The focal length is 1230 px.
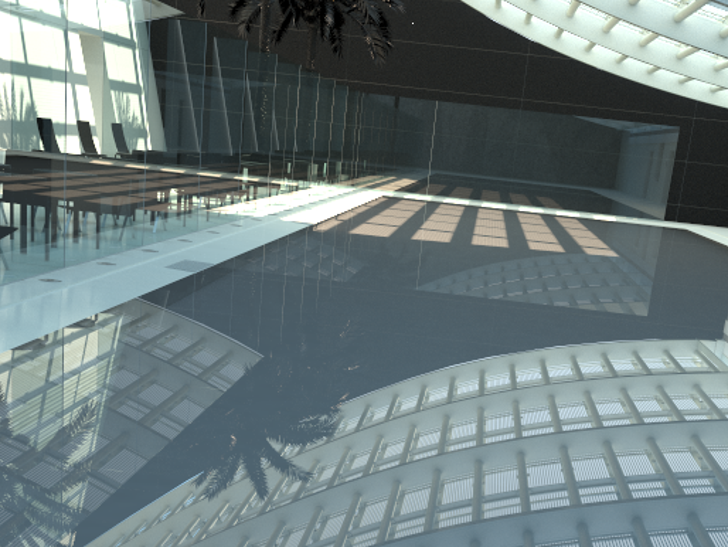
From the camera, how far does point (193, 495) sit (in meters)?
5.26

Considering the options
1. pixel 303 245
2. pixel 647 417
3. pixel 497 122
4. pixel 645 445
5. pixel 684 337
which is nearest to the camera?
pixel 645 445

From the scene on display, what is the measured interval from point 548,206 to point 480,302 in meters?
25.3

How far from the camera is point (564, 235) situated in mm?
26867

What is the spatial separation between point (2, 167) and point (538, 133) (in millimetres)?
28851

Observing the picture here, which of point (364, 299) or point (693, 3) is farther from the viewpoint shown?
point (693, 3)

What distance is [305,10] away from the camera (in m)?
36.2

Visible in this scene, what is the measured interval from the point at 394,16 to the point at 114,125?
26770 mm

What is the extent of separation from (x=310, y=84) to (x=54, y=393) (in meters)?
21.2

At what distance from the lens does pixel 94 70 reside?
12.9 metres

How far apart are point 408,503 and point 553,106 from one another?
34808 millimetres

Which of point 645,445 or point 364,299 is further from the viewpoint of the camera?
point 364,299

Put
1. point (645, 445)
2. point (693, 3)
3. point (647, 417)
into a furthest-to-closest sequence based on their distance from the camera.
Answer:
1. point (693, 3)
2. point (647, 417)
3. point (645, 445)

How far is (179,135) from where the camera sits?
54.2ft

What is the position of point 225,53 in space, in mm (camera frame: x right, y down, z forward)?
(-1955, -3004, 18993)

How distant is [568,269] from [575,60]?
71.1 ft

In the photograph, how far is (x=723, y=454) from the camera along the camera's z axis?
713cm

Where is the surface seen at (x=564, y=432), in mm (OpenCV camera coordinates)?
(1182, 915, 7286)

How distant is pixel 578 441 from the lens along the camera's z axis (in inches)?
279

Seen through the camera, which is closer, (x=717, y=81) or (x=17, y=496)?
(x=17, y=496)

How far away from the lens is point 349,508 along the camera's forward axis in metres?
5.29

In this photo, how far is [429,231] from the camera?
23739mm

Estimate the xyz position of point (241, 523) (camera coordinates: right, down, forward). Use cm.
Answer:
(-50, 99, 492)
